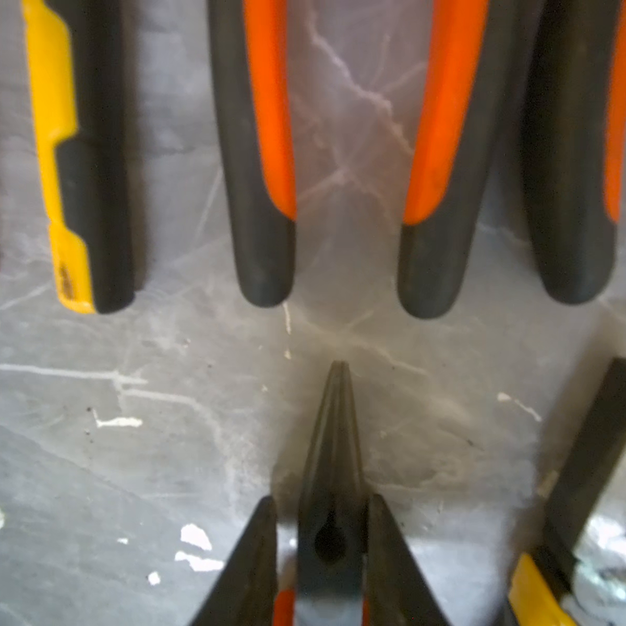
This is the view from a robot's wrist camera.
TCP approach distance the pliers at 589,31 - 7 mm
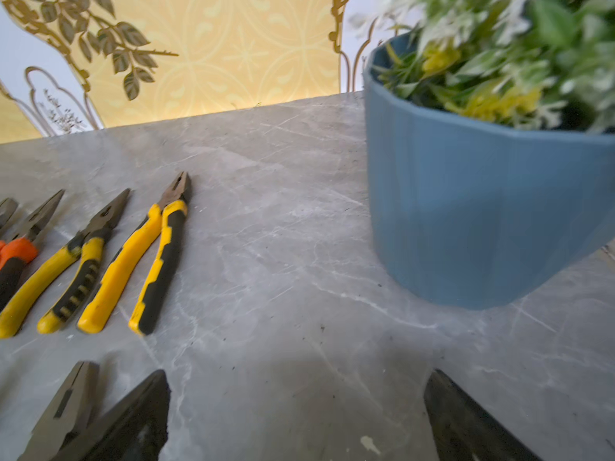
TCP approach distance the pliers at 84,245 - 147 mm
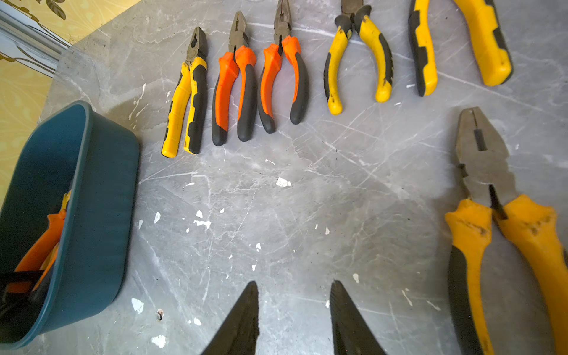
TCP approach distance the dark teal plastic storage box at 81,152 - 127 mm
